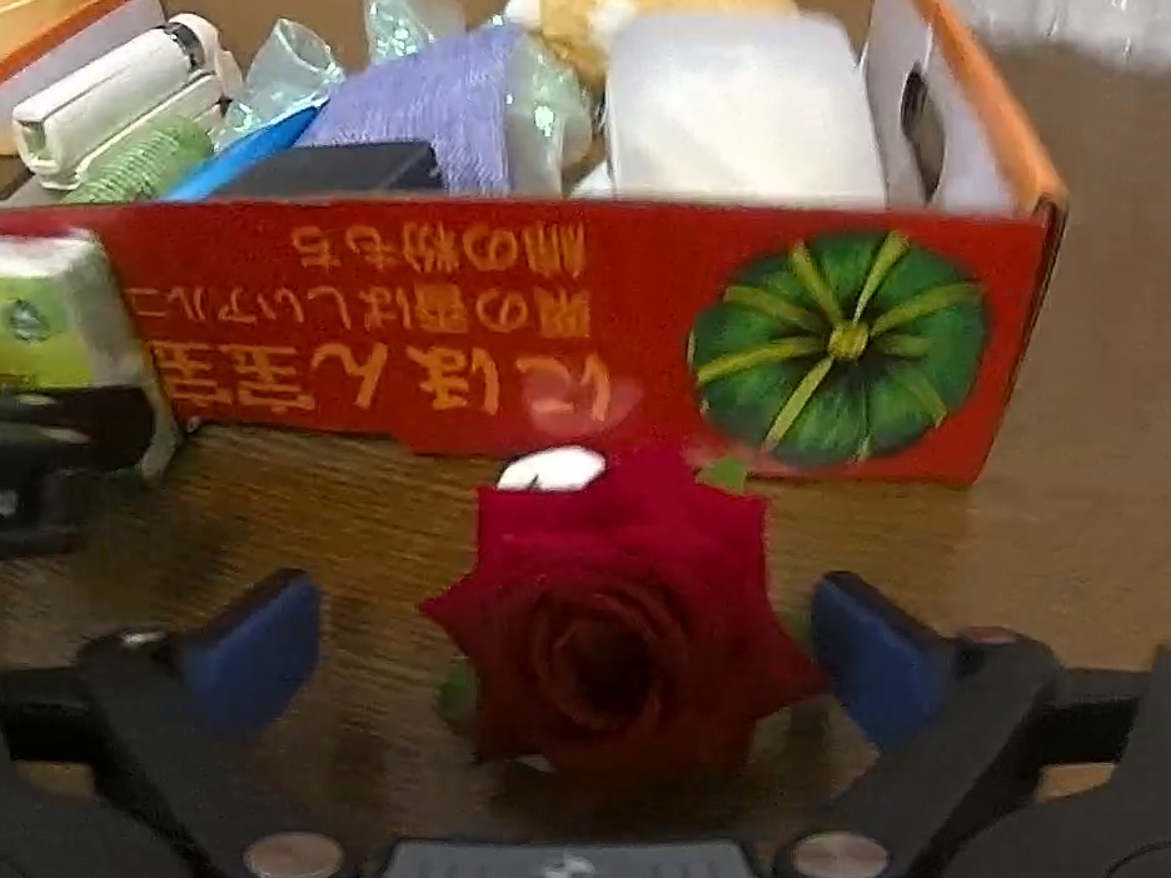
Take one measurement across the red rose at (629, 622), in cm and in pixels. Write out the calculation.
Real size ≈ 4.6 cm
Edge pixels: (477, 674), (766, 577)
Apparent size = √((766 − 477)² + (674 − 577)²) = 305 px
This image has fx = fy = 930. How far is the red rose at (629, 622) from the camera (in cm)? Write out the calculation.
Depth = focal length × real size / apparent size = 930 × 4.6 / 305 = 14.0 cm
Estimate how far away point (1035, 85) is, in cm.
39.0
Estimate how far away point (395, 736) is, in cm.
15.9
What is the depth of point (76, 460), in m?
0.137
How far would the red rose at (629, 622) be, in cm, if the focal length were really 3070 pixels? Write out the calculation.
Depth = focal length × real size / apparent size = 3070 × 4.6 / 305 = 46.3 cm
